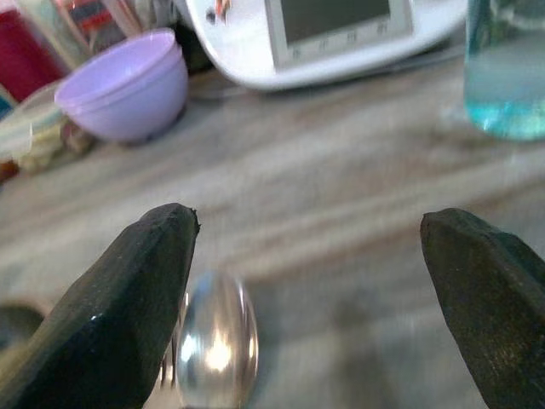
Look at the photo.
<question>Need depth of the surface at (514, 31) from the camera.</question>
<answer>17.6 centimeters</answer>
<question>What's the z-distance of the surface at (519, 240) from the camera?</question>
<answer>7.4 centimeters</answer>
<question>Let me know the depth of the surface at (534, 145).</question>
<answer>20.2 centimeters</answer>
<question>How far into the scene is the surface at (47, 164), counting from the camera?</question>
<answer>41.6 centimeters</answer>
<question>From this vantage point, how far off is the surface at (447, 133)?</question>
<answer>23.3 centimeters</answer>
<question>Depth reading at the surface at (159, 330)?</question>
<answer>7.5 centimeters</answer>
